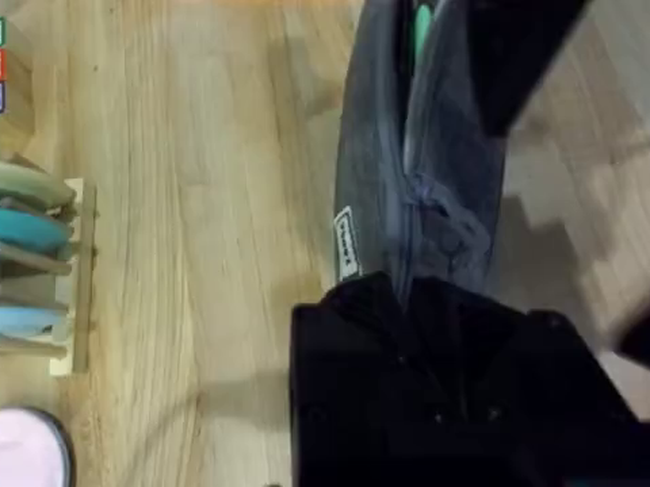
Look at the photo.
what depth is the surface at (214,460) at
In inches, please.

10.3 inches

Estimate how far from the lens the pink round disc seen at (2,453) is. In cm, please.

26.5 centimetres

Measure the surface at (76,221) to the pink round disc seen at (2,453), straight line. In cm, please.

14.2 centimetres

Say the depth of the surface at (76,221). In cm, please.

30.2 centimetres

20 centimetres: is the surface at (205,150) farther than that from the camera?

yes

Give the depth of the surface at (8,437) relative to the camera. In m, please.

0.266 metres

